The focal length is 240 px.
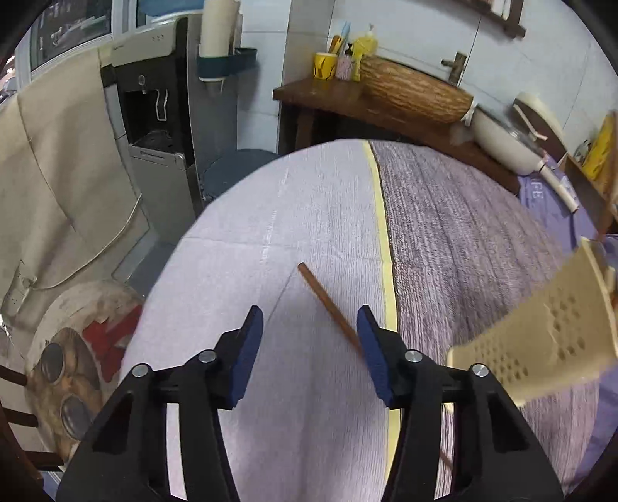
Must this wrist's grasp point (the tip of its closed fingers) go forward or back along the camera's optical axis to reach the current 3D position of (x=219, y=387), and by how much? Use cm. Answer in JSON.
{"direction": "back", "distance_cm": 6.9}

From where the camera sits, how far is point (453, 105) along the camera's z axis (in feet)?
1.564

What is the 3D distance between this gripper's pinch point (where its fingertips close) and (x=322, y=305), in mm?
60

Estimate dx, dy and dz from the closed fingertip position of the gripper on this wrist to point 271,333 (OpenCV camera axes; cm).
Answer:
(-2.8, 2.8, 3.9)

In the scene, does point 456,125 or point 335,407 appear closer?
point 335,407

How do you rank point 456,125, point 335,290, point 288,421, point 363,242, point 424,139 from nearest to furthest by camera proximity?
point 288,421
point 335,290
point 363,242
point 424,139
point 456,125

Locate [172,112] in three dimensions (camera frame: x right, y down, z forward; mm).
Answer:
(-369, -369, 484)

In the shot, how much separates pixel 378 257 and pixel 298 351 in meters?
0.119

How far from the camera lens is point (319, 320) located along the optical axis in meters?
0.181

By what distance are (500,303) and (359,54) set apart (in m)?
0.940

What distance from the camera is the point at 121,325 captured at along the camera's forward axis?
0.236m

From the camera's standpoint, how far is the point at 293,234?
22.9cm

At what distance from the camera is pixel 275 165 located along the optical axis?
0.297 metres

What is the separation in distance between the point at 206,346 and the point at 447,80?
44.08 inches

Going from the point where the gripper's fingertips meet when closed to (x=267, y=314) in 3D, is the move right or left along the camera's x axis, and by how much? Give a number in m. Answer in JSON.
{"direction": "left", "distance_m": 0.032}

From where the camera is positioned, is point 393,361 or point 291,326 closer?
point 393,361

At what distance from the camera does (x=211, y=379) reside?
0.064 meters

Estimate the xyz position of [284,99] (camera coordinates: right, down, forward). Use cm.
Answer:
(-6.9, -42.8, 58.1)

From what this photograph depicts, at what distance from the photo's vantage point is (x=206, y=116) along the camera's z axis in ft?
1.874

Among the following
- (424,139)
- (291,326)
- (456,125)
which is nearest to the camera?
(291,326)

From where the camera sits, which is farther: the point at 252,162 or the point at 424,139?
the point at 252,162

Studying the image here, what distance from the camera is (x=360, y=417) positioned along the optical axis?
0.137 m

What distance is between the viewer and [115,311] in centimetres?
24.5

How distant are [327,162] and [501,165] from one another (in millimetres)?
603

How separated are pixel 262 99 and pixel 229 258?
0.681 metres

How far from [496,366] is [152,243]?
118.9cm

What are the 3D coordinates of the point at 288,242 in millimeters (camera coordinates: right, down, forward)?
(-19, -7, 223)
